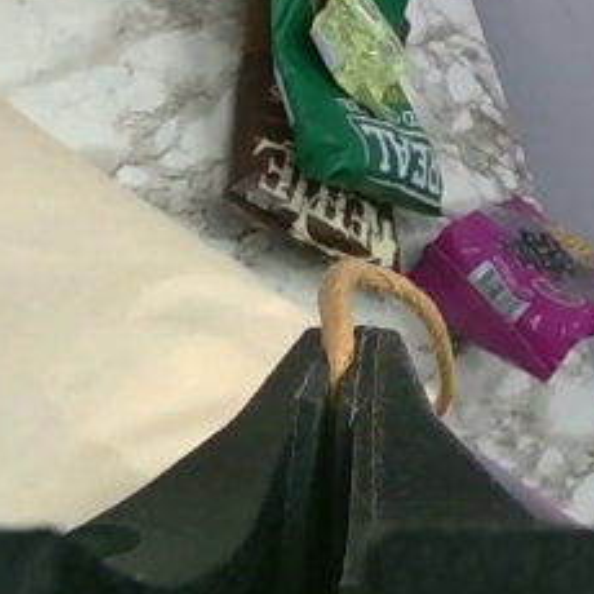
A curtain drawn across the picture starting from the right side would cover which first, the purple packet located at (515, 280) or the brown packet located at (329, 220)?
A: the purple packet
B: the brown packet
A
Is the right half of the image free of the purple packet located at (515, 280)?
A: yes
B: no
B
